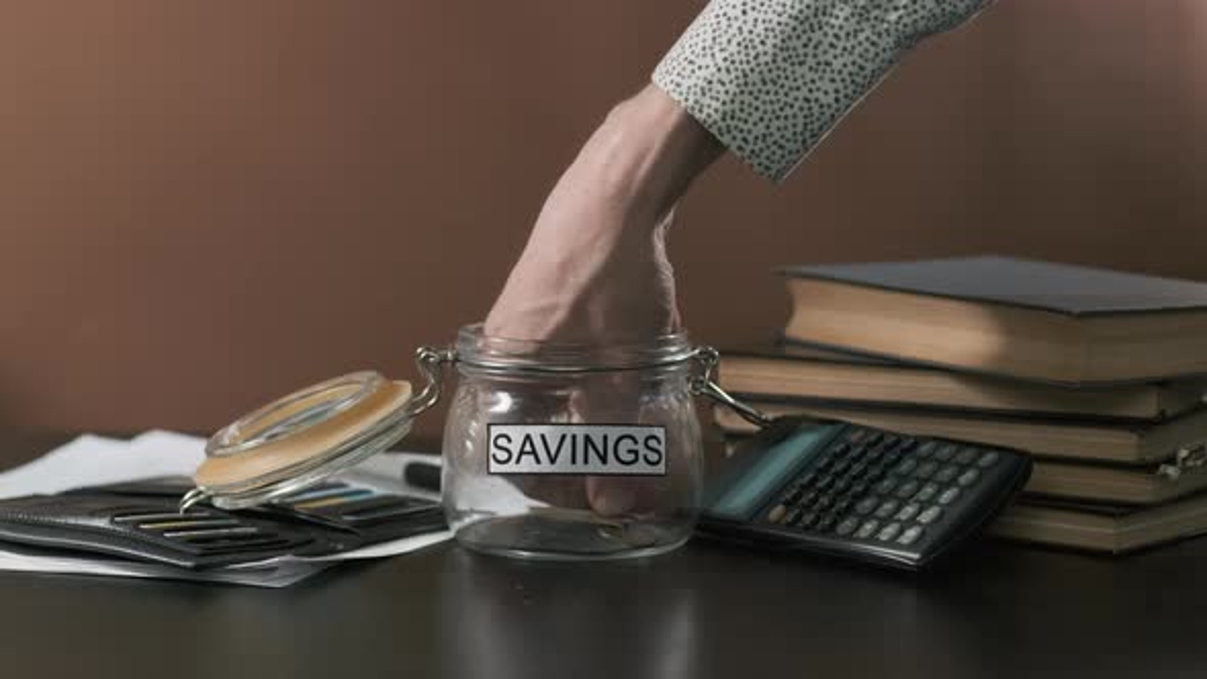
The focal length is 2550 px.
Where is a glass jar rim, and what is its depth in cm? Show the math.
Pixel: (569, 352)
Opposite edges: (457, 352), (696, 354)
Apparent size = √((696 - 457)² + (354 - 352)²) = 239 px
Real size ≈ 9.6 cm
Distance = focal length · real size / apparent size = 2550 · 9.6 / 239 = 102.4 cm
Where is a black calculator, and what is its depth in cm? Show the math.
Pixel: (860, 491)
Opposite edges: (708, 491), (1023, 483)
Apparent size = √((1023 - 708)² + (491 - 483)²) = 315 px
Real size ≈ 13.0 cm
Distance = focal length · real size / apparent size = 2550 · 13.0 / 315 = 105.2 cm
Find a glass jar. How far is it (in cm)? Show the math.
Pixel: (506, 444)
Opposite edges: (207, 444), (764, 420)
Apparent size = √((764 - 207)² + (444 - 420)²) = 558 px
Real size ≈ 22.6 cm
Distance = focal length · real size / apparent size = 2550 · 22.6 / 558 = 103.3 cm
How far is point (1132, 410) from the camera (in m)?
1.052
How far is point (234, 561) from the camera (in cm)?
99.2
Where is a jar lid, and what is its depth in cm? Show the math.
Pixel: (303, 440)
Opposite edges: (181, 504), (422, 395)
Apparent size = √((422 - 181)² + (504 - 395)²) = 265 px
Real size ≈ 10.9 cm
Distance = focal length · real size / apparent size = 2550 · 10.9 / 265 = 104.9 cm
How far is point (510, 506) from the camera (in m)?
1.044
